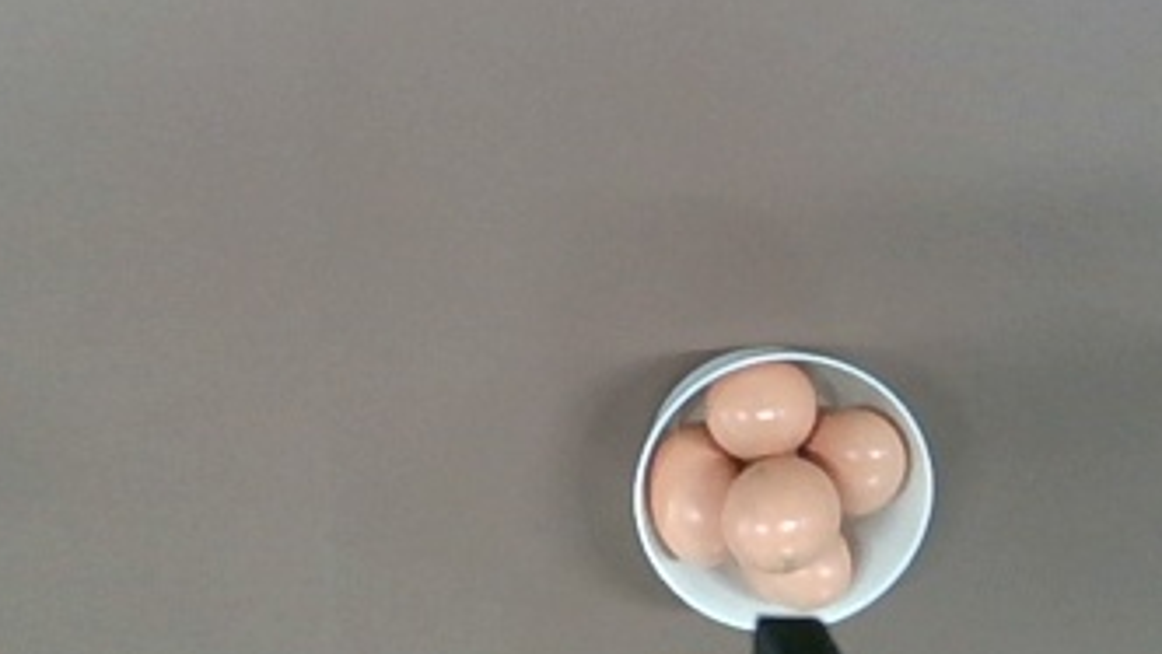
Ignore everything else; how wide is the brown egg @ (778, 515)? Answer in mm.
43 mm
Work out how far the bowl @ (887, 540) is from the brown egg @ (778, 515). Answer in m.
0.064 m
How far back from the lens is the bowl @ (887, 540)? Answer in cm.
54.1 cm
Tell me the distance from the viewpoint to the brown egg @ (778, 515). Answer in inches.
20.0 in
